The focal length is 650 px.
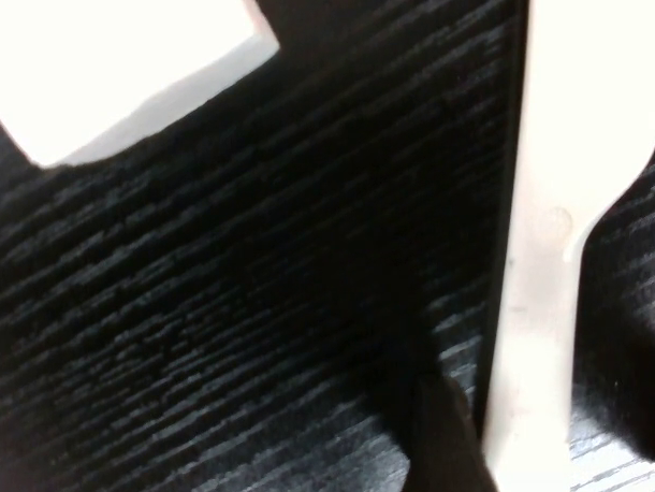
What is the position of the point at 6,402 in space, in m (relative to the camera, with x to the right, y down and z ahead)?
(-0.063, 0.031, 0.128)

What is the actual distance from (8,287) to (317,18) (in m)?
0.076

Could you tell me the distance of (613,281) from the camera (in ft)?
0.395

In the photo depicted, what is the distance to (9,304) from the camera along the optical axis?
0.124m

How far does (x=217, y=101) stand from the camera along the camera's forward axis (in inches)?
4.55

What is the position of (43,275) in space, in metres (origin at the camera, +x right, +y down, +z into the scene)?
(-0.054, 0.006, 0.122)

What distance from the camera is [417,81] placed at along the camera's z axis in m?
0.114

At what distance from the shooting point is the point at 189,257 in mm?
121

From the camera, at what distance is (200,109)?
11.6 centimetres

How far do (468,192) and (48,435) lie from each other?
94 mm

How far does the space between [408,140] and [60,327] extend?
75mm

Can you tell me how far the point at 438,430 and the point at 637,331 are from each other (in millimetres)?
55

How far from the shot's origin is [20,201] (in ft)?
0.393

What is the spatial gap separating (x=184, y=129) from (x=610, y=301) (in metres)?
0.084

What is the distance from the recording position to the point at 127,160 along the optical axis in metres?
0.118

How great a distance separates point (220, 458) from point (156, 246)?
44 mm

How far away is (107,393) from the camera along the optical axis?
127mm

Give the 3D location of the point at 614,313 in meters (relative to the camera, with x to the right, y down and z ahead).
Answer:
(0.053, 0.012, 0.122)
